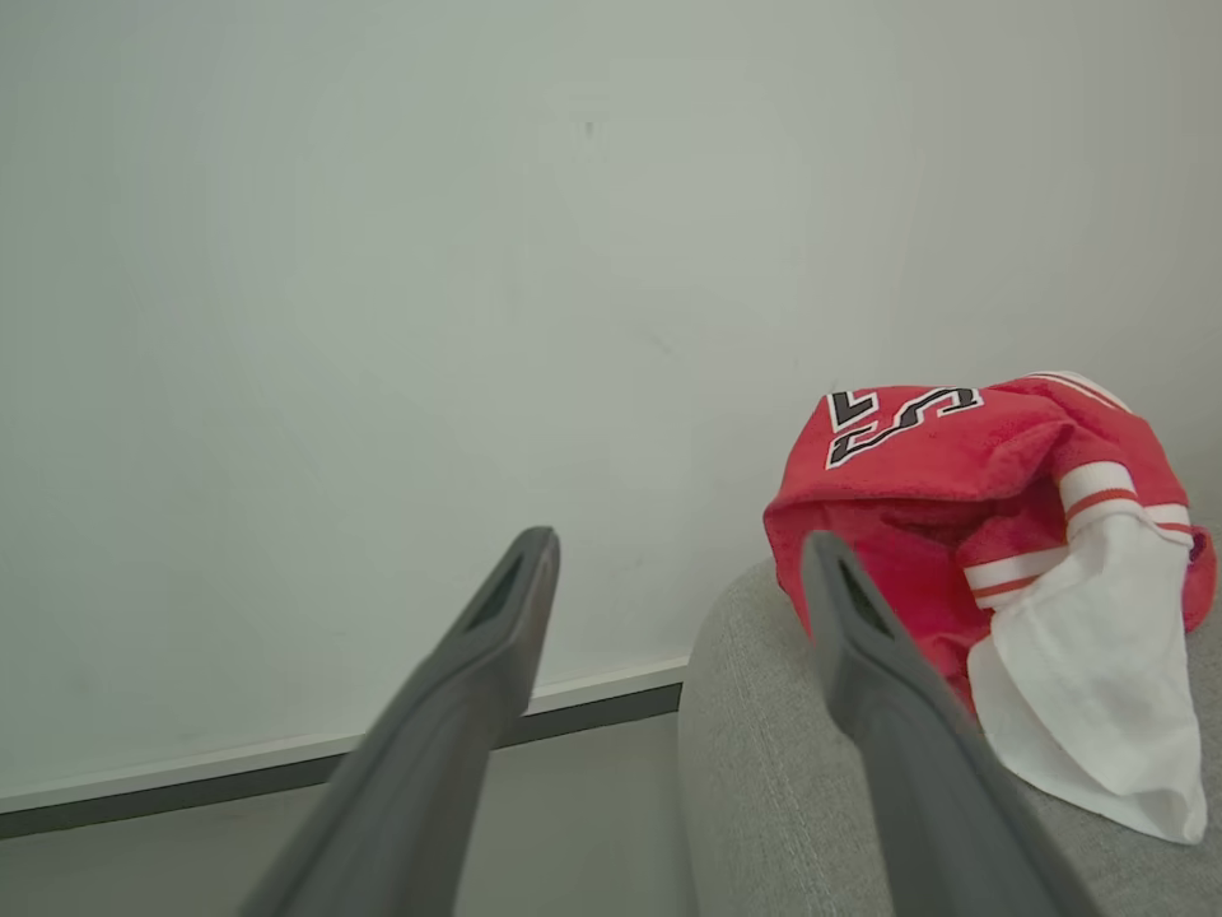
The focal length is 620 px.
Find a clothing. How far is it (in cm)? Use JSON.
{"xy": [999, 492], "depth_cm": 20.5}
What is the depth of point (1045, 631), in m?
0.188
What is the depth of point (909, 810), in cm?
6.6
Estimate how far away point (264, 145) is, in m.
0.432
